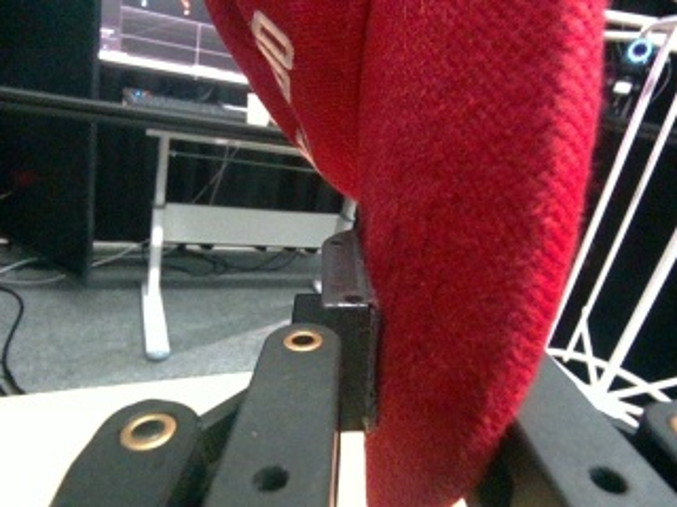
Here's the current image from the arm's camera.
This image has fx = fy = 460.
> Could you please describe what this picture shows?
A black gripper is at a piece of red textured fabric with pale lettering above a white surface, with a desk, a screen and a white wire frame in the background.
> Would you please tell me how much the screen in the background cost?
Sorry, I can't tell from a photo.
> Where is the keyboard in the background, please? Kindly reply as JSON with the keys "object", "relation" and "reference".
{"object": "keyboard", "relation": "on", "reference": "desk"}
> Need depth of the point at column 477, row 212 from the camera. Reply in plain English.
The depth of the point at column 477, row 212 is 0.06 m.
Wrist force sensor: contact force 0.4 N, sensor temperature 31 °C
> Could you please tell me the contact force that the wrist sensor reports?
The wrist sensor reports a contact force of 0.4 N.
